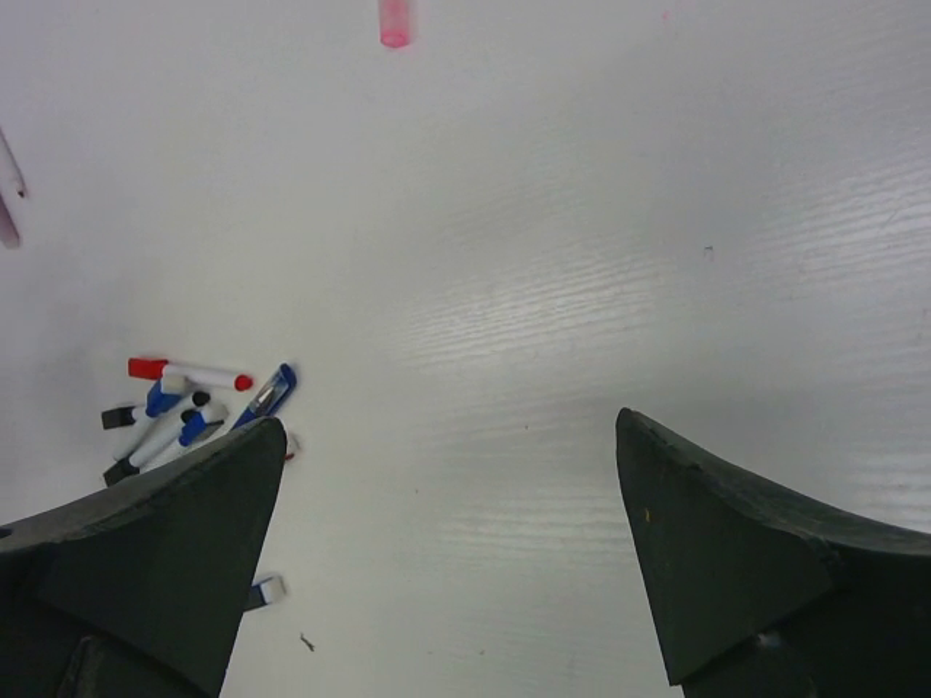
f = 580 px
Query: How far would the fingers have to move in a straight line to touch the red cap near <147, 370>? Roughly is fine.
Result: 12 inches.
